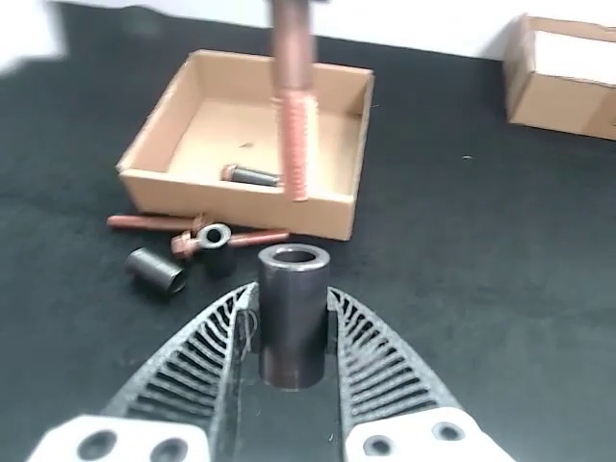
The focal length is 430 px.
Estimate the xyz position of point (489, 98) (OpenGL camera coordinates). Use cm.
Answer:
(16.5, 12.8, -42.0)

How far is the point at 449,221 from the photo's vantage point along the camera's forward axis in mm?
321

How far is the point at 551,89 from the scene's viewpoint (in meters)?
0.363

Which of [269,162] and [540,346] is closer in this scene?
[540,346]

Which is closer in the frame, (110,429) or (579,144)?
(110,429)

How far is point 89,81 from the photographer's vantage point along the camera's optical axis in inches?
16.35

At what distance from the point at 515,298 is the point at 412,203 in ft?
0.324

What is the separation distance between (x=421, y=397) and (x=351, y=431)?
16 mm

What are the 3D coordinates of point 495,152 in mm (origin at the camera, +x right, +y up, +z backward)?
(151, 67, -372)

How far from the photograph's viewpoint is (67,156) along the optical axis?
35.1 cm

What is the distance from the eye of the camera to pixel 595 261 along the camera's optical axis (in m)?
0.303

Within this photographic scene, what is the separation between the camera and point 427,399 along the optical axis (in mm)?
87

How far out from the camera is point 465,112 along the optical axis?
0.405 m

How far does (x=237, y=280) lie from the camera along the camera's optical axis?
0.283 meters

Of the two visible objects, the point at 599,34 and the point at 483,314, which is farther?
the point at 599,34

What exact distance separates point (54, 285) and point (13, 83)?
0.251 metres

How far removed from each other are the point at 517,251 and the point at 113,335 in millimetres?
270
